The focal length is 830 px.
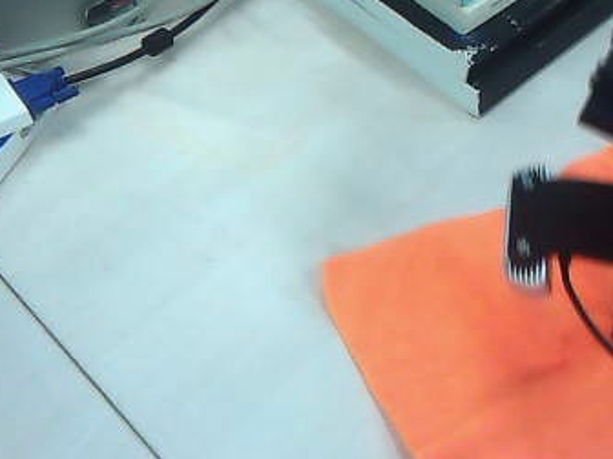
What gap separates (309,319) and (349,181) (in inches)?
4.45

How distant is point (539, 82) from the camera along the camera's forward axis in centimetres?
63.2

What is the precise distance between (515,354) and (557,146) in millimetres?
175

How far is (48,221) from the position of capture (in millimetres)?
595

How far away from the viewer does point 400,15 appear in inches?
24.19

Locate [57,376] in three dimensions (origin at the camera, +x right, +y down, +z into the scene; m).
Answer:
(-0.147, 0.088, 0.530)

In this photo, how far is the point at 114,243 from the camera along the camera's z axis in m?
0.581

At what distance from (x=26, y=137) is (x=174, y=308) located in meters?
0.178

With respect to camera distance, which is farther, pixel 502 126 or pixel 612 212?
pixel 502 126

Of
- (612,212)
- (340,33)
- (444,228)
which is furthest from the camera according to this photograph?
(340,33)

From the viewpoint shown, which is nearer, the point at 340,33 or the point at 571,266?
the point at 571,266

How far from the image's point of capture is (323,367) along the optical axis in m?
0.516

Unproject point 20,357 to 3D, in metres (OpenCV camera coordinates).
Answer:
(-0.171, 0.078, 0.540)

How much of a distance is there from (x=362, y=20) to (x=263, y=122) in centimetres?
12.2

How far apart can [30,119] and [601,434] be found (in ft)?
1.428

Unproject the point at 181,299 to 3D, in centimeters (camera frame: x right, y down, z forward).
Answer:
(-7.9, 4.5, 55.2)

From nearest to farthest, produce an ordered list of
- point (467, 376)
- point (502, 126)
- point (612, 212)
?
point (612, 212), point (467, 376), point (502, 126)

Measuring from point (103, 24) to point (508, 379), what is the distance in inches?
16.02

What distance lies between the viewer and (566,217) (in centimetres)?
40.1

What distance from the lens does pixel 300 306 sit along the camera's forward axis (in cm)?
54.1

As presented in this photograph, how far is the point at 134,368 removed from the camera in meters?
0.529

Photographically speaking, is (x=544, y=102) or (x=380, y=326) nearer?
(x=380, y=326)

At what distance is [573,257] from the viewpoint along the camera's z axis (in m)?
0.403
